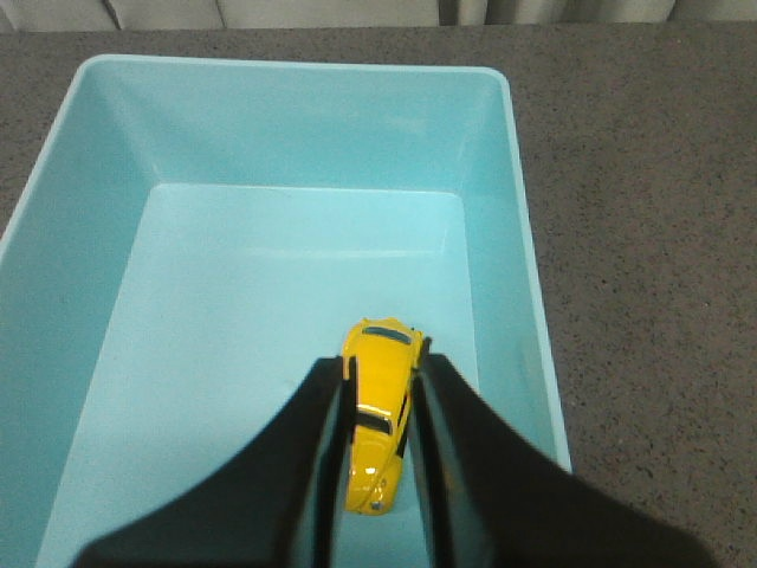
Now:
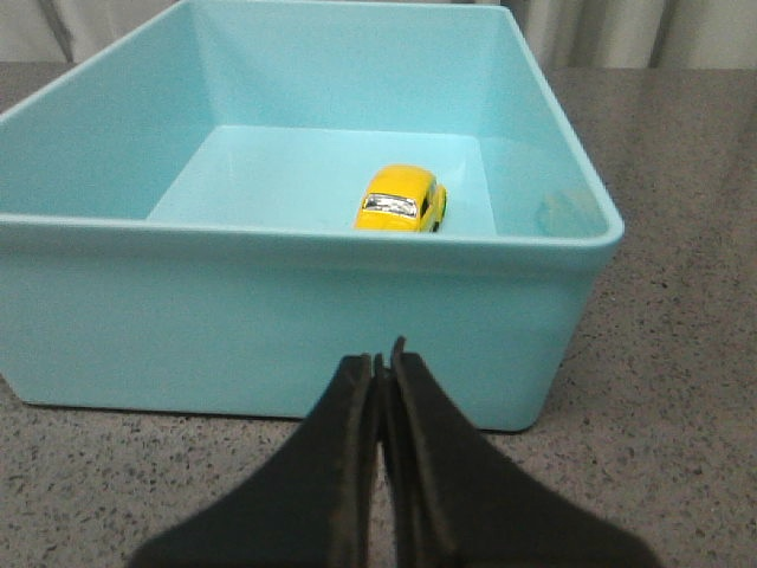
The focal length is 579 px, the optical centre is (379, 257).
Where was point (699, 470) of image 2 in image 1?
out of view
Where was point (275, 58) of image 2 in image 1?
[213, 122]
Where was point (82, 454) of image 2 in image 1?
out of view
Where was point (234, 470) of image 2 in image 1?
out of view
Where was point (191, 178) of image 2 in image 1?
[130, 297]
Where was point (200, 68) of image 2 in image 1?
[120, 139]
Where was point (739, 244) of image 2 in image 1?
[735, 394]
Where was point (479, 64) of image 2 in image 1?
[467, 130]
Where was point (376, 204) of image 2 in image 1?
hidden
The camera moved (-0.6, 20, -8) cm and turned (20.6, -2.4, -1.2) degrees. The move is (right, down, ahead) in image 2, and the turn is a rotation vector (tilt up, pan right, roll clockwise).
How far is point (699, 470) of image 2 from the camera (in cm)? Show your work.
Same point in image 1: out of view, so can't triangulate
Depth by eye ≈ 22.5 cm
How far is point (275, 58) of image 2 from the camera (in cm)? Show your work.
Same point in image 1: (213, 122)
Lens distortion: small
With the camera's turn undone = (213, 122) rotated by (-20.6, 2.4, 1.2) degrees = (243, 330)
Shift in y = 330 - 58 = 272 px
Pixels from centre = 330 - 257 = 73 px
Depth = (focal length * move down - pixels from centre * move ahead) / shift = (579 * 20 - 73 * (-8)) / 272 = (11580 - (-584)) / 272 = 12164 / 272 = 44.7 cm
